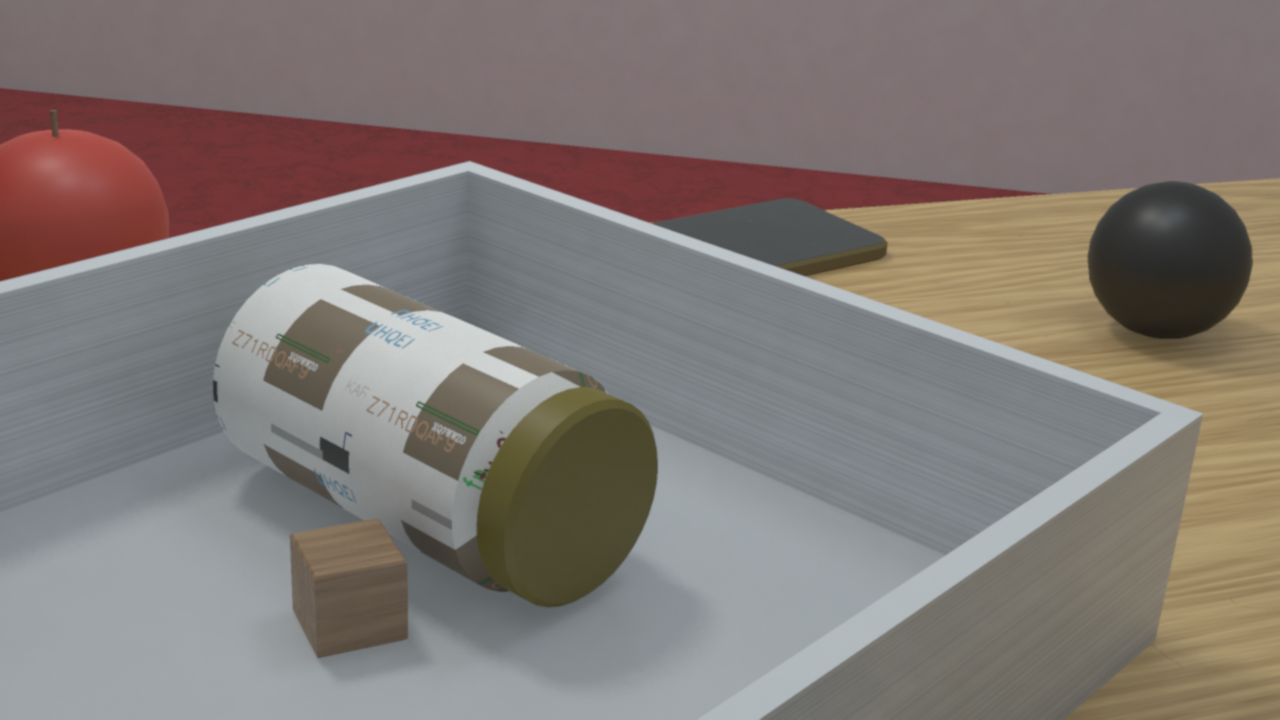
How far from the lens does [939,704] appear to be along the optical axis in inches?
15.15

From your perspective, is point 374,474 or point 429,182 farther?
point 429,182

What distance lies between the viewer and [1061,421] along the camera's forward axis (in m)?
0.482

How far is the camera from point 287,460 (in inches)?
20.11

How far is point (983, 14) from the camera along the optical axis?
3879 mm

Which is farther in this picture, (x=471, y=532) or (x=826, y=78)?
(x=826, y=78)

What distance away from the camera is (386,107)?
4.233m

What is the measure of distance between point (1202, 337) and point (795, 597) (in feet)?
0.986

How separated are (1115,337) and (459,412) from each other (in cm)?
35.2

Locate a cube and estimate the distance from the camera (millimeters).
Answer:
[349,587], 450 millimeters

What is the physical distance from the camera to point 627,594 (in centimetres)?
49.4

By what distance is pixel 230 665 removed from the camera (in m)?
0.451

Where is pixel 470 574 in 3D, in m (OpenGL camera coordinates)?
(-0.048, -0.061, -0.471)

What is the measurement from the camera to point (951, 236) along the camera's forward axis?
0.815 m

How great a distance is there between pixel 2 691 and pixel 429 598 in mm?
119

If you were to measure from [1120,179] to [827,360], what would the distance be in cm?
363.7

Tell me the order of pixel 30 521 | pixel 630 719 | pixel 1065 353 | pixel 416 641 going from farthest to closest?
pixel 1065 353 > pixel 30 521 > pixel 416 641 > pixel 630 719

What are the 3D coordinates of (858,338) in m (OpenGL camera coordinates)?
(0.069, 0.007, -0.524)
